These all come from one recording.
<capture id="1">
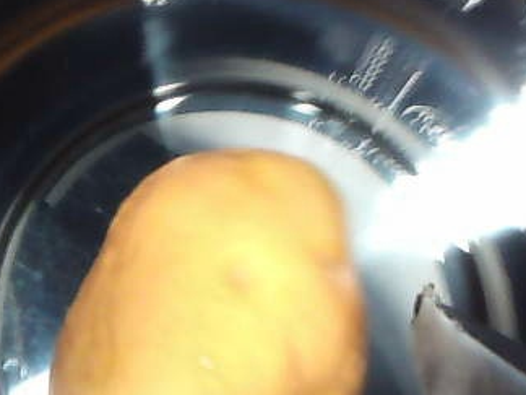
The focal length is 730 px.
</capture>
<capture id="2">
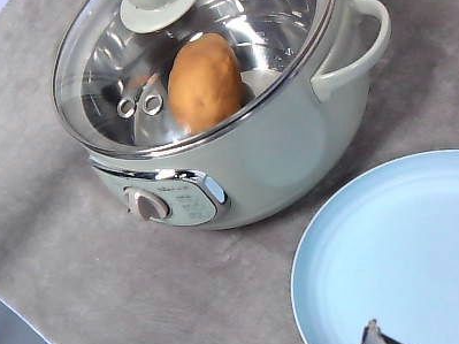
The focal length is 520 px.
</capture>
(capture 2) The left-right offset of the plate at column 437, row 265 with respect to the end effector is 18 cm right.
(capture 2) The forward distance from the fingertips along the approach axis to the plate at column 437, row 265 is 23 cm.
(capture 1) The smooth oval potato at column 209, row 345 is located 1 cm from the end effector's fingertips.
